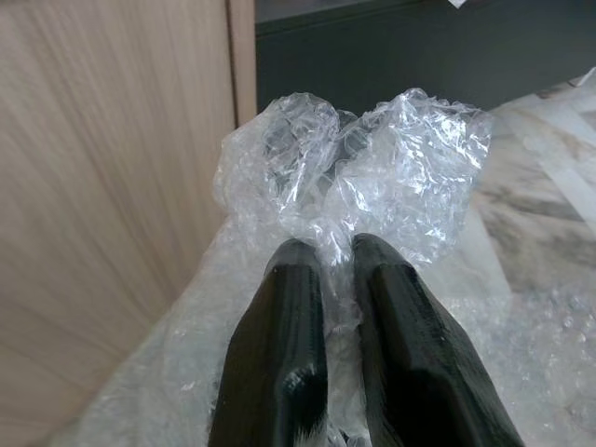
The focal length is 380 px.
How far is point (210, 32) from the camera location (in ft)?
0.70

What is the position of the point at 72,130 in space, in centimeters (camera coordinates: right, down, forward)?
(-12.8, -5.1, 21.0)

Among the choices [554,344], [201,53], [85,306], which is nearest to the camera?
[201,53]

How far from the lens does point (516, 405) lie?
2.447 ft

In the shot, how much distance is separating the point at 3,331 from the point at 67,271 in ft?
0.26

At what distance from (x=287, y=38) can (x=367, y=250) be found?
0.40 metres

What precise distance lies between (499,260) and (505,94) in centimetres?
40.1

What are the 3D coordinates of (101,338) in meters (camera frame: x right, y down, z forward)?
(-0.216, 0.126, 0.404)

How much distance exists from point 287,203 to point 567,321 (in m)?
1.01

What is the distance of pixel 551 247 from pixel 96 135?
1100mm

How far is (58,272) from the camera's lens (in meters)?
0.29

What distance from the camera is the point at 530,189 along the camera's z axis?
109.4 centimetres

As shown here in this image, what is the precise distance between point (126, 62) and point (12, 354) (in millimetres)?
298

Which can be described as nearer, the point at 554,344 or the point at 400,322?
the point at 400,322

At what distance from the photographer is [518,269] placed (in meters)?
0.93

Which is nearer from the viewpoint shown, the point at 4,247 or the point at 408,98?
the point at 408,98

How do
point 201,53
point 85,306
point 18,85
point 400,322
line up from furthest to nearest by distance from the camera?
point 85,306 → point 201,53 → point 18,85 → point 400,322

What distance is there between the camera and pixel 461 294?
0.87m

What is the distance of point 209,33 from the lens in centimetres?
21.3

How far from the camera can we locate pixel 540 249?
0.98 m

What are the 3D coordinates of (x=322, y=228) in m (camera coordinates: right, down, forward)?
(0.006, 0.002, 0.100)

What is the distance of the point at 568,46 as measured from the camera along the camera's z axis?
2.770 ft

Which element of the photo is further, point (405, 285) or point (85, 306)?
point (85, 306)
